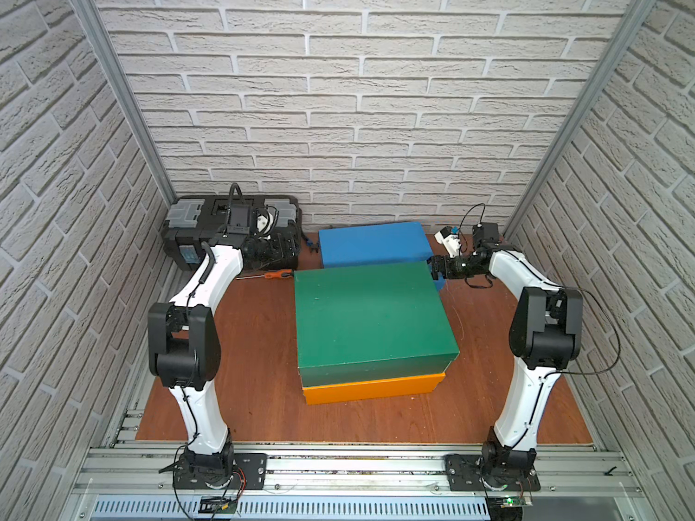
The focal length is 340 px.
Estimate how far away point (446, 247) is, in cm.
92.6
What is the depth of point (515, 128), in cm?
95.9
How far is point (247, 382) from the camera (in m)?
0.891
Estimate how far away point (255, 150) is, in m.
1.019
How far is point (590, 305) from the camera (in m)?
0.869
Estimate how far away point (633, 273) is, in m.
0.744
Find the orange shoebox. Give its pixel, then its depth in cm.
(402, 386), 78.2 cm
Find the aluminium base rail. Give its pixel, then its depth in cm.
(337, 469), 77.0 cm
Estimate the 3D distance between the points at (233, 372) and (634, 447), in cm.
96.3
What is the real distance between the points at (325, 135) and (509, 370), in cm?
83.5
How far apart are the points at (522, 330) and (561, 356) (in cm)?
7.6
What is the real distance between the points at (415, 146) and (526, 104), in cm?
30.1
